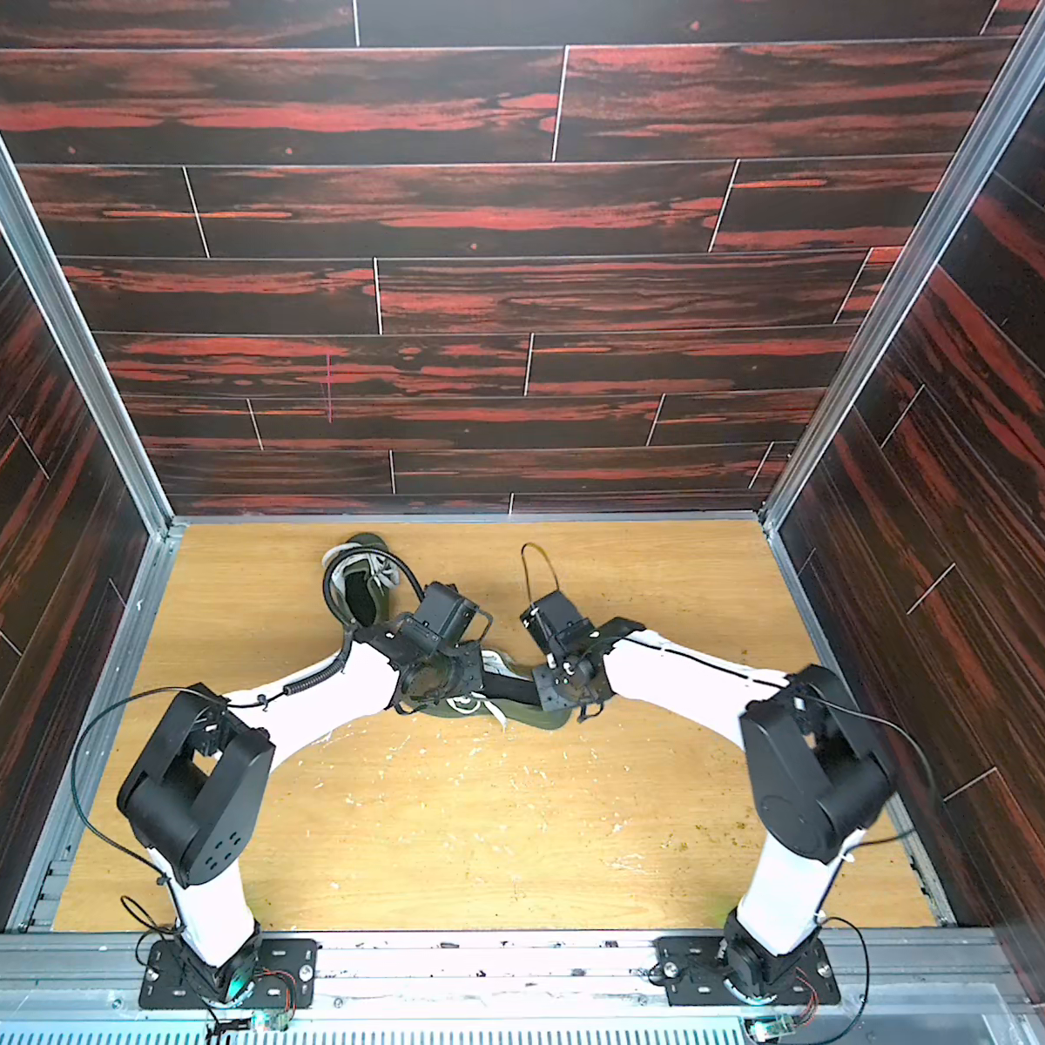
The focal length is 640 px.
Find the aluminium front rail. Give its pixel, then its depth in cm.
(606, 973), 76.5 cm
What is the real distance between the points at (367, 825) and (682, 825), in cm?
42.7
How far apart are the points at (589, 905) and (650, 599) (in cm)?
51.0
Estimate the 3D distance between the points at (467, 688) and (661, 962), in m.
0.392
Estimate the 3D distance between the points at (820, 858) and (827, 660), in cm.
70.4
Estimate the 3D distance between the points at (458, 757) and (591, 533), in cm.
51.8
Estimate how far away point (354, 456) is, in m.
1.139
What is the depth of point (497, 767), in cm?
91.4
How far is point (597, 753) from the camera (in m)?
0.928
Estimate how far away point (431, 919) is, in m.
0.797
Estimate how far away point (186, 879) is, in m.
0.469
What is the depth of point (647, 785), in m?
0.901
